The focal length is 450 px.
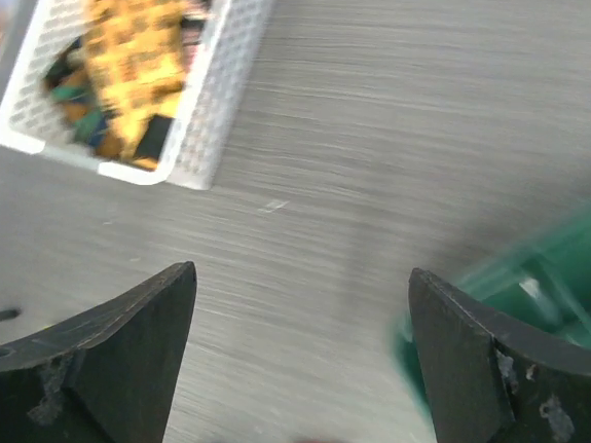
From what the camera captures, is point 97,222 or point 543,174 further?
point 97,222

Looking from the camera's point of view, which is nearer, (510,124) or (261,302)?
(510,124)

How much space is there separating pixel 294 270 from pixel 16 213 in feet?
1.139

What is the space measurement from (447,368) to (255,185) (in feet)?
1.117

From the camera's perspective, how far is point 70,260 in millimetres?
487

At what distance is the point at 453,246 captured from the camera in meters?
0.366

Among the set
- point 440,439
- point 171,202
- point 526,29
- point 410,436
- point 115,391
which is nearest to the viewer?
point 115,391

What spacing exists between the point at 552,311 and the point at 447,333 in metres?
0.241

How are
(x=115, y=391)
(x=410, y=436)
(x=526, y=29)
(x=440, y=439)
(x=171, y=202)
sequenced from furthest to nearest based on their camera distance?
(x=171, y=202), (x=526, y=29), (x=410, y=436), (x=440, y=439), (x=115, y=391)

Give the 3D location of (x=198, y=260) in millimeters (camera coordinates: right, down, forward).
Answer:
(-94, 38, 438)

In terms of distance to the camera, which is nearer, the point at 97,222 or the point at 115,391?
the point at 115,391

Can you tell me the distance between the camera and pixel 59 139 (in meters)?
0.499

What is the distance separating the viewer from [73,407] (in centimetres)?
7.5

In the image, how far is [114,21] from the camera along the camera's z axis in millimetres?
433

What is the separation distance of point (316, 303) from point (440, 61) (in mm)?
244

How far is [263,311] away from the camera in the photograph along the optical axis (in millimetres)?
408

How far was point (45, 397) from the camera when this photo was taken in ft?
0.219

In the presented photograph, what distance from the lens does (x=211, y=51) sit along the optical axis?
39.0cm

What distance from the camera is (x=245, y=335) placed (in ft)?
1.346

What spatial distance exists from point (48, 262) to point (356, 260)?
1.125 feet

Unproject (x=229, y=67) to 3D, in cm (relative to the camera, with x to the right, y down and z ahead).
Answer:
(-6.3, -14.8, 42.8)

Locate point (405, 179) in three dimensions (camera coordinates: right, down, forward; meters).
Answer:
(0.097, -0.037, 0.388)

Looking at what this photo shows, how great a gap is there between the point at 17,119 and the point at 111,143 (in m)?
0.113
